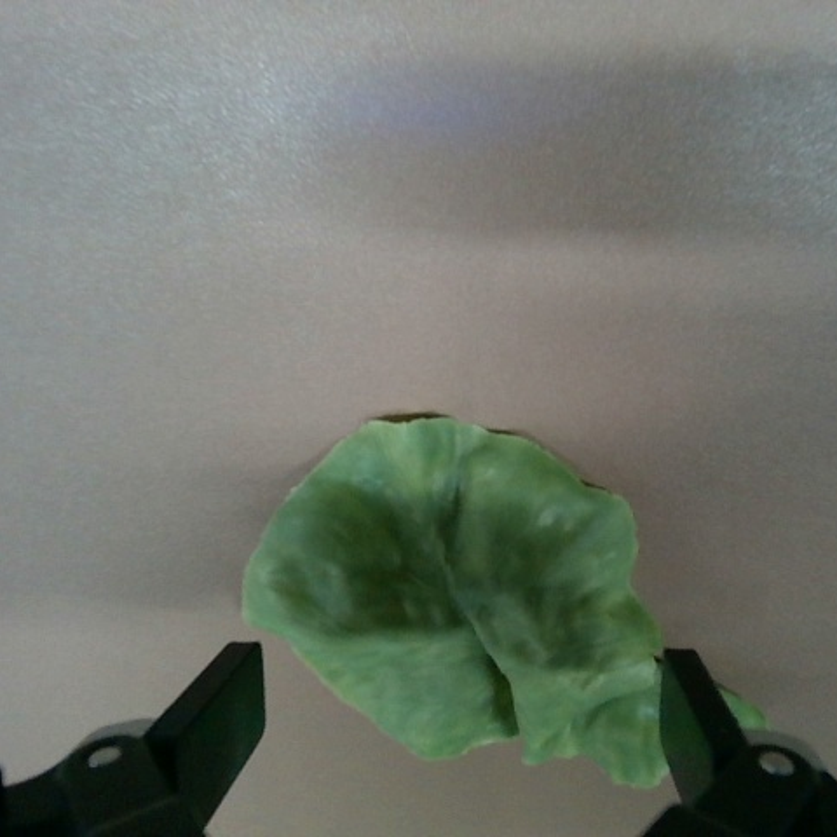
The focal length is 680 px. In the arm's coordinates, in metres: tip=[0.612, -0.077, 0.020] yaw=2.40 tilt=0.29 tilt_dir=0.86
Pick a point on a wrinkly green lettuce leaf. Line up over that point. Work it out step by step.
Wrinkly green lettuce leaf: at (440, 571)
Spot straight below the gripper: (465, 651)
Offset right in the picture: about -0.005 m
Offset up in the picture: about 0.024 m
Picture right, in the arm's axes = (cos(yaw), sin(yaw)) = (cos(2.40), sin(2.40)) = (-0.737, 0.675)
Picture up, in the arm's axes = (-sin(yaw), cos(yaw)) = (-0.675, -0.737)
Move = offset right * picture right + offset up * picture up = -0.005 * (-0.737, 0.675) + 0.024 * (-0.675, -0.737) = (-0.013, -0.021) m
Goal = tip + move = (0.612, -0.077) + (-0.013, -0.021) = (0.599, -0.098) m
Length of the move = sqrt((-0.013)^2 + (-0.021)^2) = 0.025 m
Already lined up (within 0.02 m)? 0.025 >= 0.02, so no
